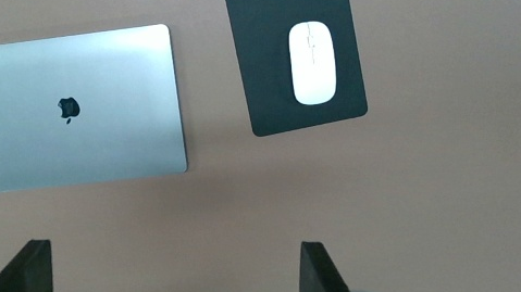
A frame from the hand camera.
<question>If this photo were flipped left-to-right, would the mouse be to the right or left of the closed silver laptop?</question>
<answer>left</answer>
<question>Scanning this image right to left, as in Arabic, would you reach the closed silver laptop before or after the centre?</question>
<answer>after</answer>
